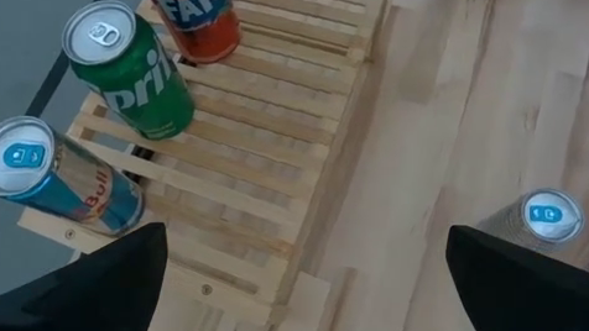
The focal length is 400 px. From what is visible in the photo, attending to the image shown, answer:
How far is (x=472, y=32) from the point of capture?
23.32 inches

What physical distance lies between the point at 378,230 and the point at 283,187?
19.7cm

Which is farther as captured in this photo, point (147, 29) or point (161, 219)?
point (161, 219)

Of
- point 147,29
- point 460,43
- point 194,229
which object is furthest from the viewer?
point 460,43

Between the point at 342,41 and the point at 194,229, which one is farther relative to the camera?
the point at 342,41

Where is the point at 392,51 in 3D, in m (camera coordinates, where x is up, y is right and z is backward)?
(0.166, 0.142, -0.591)

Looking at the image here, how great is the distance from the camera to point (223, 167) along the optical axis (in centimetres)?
36.4

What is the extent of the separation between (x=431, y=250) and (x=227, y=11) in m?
0.356

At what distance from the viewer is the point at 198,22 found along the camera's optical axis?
34.0 cm

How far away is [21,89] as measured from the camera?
63.69 inches

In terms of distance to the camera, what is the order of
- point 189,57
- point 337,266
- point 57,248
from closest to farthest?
1. point 189,57
2. point 337,266
3. point 57,248

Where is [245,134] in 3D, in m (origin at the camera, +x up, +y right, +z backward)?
(0.029, -0.046, -0.378)

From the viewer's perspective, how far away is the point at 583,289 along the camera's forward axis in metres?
0.071

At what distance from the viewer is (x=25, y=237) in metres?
1.389

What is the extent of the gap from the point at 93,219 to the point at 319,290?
0.284 m

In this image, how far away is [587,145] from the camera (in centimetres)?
52.3

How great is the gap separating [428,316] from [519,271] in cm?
42.7

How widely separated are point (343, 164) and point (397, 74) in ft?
0.516

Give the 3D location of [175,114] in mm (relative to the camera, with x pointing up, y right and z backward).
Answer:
(44, -104, -346)

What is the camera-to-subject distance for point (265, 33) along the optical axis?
16.30 inches

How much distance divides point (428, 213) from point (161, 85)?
35.7cm

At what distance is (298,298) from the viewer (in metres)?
0.481

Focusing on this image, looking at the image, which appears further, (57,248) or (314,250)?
(57,248)
